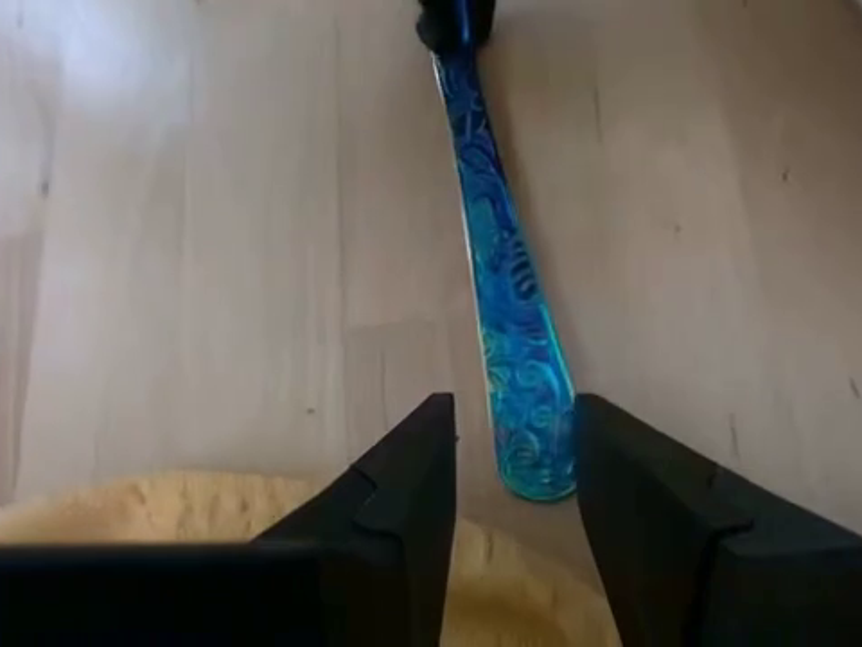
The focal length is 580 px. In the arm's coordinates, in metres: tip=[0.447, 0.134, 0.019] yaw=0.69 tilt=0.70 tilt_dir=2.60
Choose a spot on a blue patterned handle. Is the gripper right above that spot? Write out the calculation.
Blue patterned handle: pixel (527, 376)
Spot straight below the gripper: (528, 429)
Error right in the picture ≈ 0.000 m
Error up in the picture ≈ 0.011 m
Picture right, in the arm's axes = (cos(yaw), sin(yaw)) = (cos(0.69), sin(0.69)) = (0.771, 0.637)
Picture up, in the arm's axes = (-sin(yaw), cos(yaw)) = (-0.637, 0.771)
Move = error right × picture right + error up × picture up = 0.000 × (0.771, 0.637) + 0.011 × (-0.637, 0.771) = (-0.007, 0.008) m
Target = tip + move = (0.447, 0.134) + (-0.007, 0.008) = (0.440, 0.142) m
Length of the move = √((-0.007)² + 0.008²) = 0.011 m
Lined up (within 0.02 m)? 0.011 < 0.02, so yes
